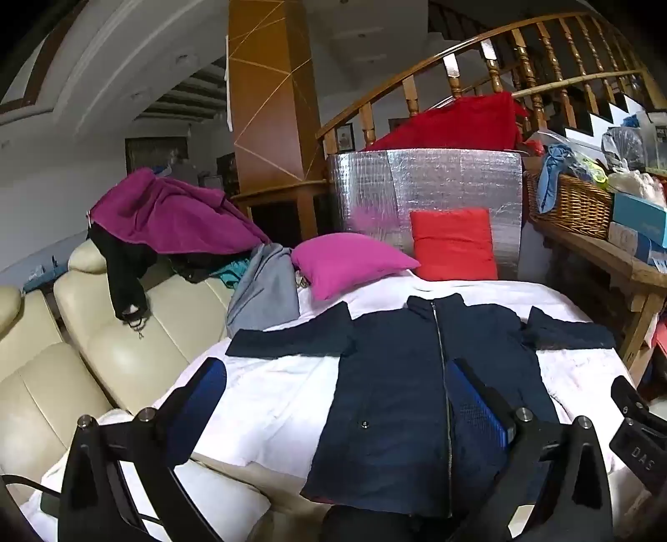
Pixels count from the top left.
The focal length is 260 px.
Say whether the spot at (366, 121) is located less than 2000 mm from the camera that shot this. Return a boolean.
True
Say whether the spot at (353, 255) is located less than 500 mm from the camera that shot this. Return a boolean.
False
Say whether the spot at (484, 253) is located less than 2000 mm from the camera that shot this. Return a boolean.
True
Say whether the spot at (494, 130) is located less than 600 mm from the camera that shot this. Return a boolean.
False
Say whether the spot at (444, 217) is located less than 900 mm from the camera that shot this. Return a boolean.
False
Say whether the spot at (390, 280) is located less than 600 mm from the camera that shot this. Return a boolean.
False
